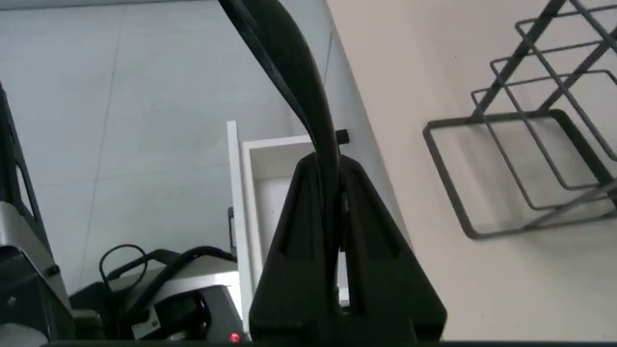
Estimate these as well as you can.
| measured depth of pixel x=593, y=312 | 0.243 m |
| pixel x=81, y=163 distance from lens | 1.187 m |
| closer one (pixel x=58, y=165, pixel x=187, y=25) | pixel x=58, y=165 |
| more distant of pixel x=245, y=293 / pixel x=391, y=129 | pixel x=245, y=293 |
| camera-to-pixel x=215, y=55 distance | 1.415 m |
